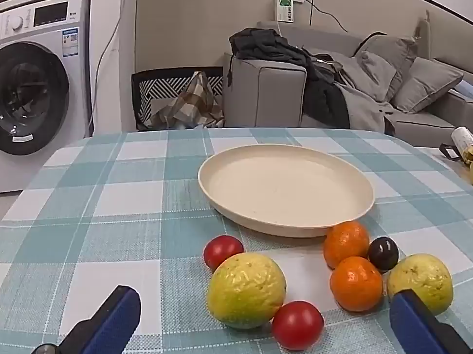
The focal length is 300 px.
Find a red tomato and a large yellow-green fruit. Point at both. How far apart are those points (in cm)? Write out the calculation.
Red tomato: at (297, 324), depth: about 16.4 cm
Large yellow-green fruit: at (245, 290), depth: about 16.6 cm
Gap across the image: about 3.6 cm
Depth gap = 16.6 - 16.4 = 0.2 cm
Total distance = sqrt(gap across the image^2 + depth gap^2) = sqrt(3.6^2 + 0.2^2) = 3.6 cm
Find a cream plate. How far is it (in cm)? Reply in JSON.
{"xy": [224, 171], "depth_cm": 36.3}
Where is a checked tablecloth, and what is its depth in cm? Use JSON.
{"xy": [102, 198], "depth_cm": 30.6}
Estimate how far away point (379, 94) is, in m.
1.28
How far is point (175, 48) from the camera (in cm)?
146.3
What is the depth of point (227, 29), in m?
1.48
